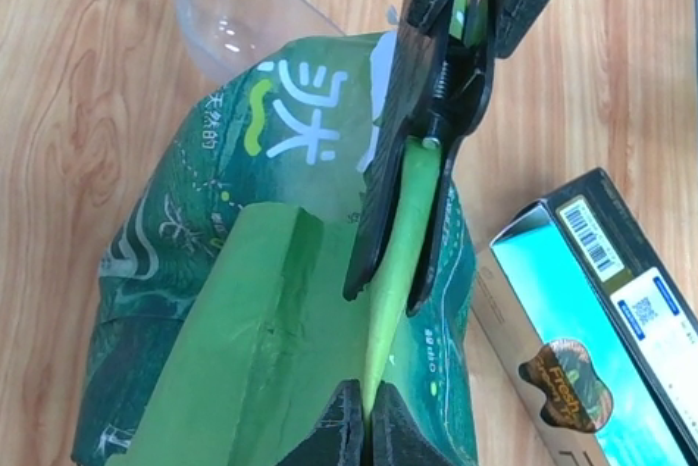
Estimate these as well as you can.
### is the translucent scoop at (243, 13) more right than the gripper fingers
Nope.

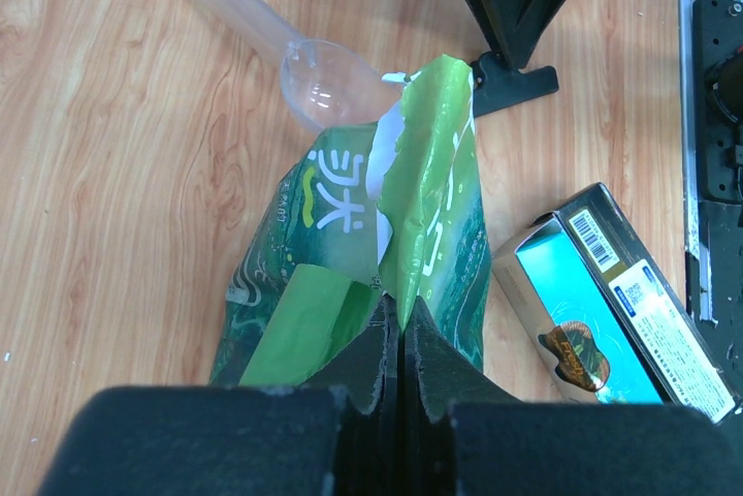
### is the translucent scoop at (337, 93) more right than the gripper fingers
Nope.

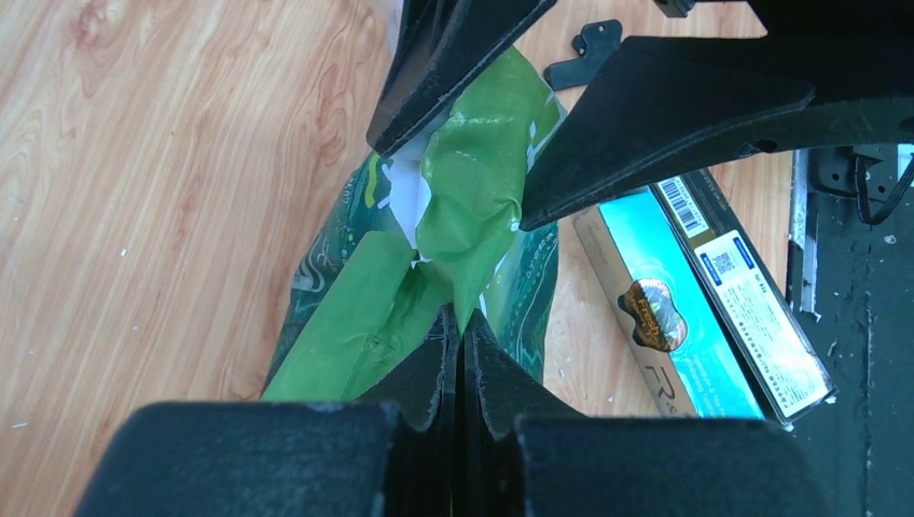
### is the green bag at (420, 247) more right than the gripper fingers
Nope.

